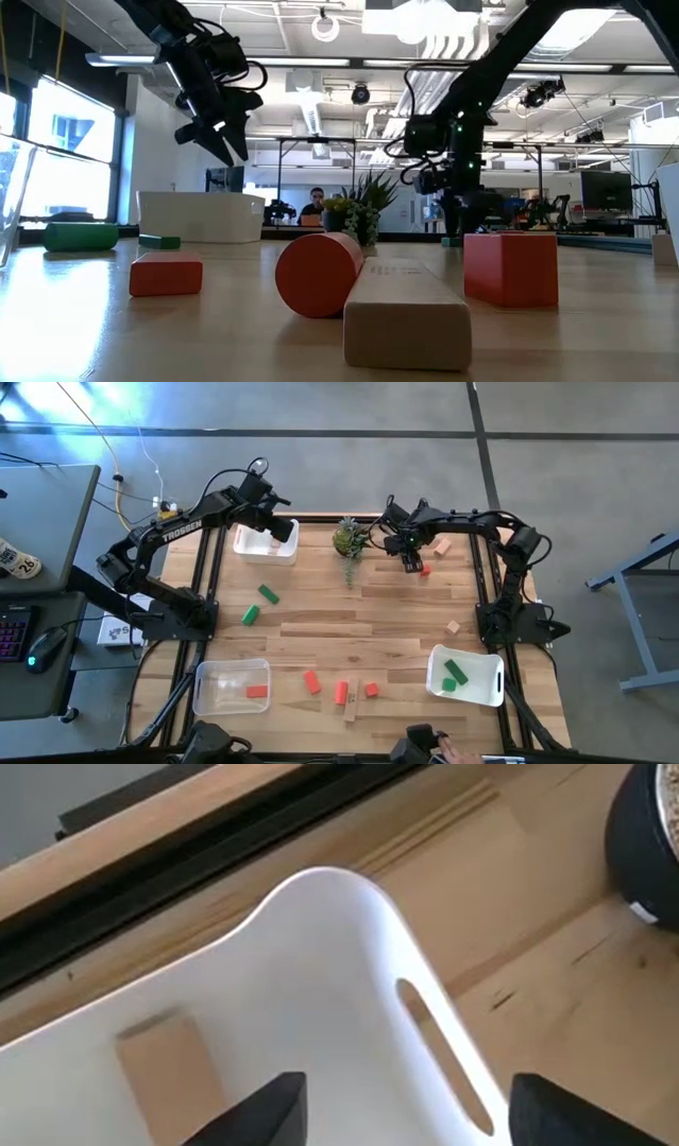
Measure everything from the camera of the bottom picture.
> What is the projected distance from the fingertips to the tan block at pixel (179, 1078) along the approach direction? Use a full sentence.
In the gripper's forward direction, the gap from the tips to the tan block at pixel (179, 1078) measures 10.3 cm.
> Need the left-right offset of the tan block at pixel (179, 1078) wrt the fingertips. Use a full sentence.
The left/right gap between the gripper fingers and the tan block at pixel (179, 1078) measures 7.7 cm left.
